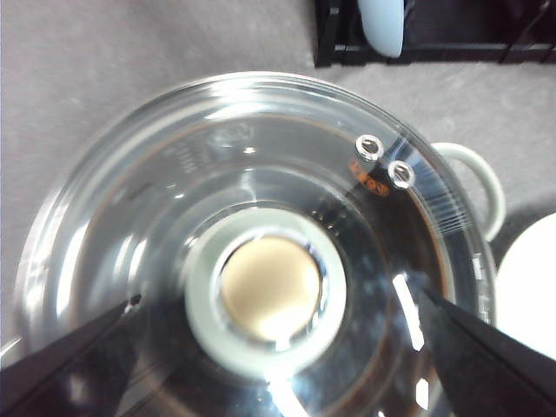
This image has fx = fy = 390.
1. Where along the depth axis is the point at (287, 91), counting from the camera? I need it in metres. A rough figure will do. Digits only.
0.23
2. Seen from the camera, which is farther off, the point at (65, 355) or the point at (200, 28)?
point at (200, 28)
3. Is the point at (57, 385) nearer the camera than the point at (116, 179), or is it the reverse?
point at (57, 385)
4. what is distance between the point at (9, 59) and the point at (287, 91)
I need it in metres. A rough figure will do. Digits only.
0.31
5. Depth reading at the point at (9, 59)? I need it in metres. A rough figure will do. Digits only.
0.37
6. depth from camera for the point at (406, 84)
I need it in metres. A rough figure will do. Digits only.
0.40
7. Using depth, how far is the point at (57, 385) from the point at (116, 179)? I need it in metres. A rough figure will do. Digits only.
0.16
